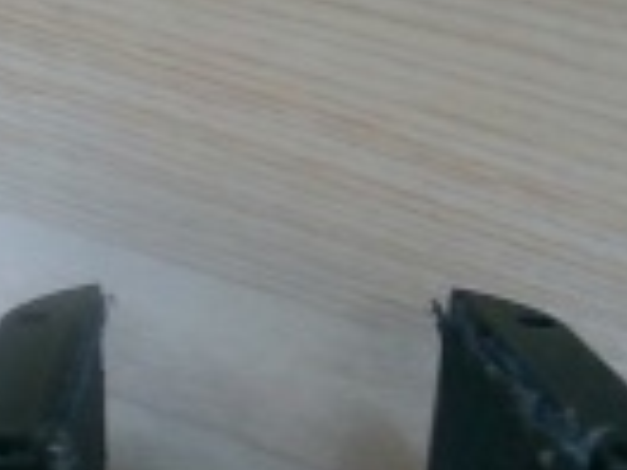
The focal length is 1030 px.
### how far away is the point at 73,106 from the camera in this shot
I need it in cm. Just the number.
13.6

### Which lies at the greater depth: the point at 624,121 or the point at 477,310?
point at 624,121

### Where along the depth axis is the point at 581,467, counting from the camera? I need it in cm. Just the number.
7.3

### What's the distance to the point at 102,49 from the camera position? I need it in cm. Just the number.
14.2

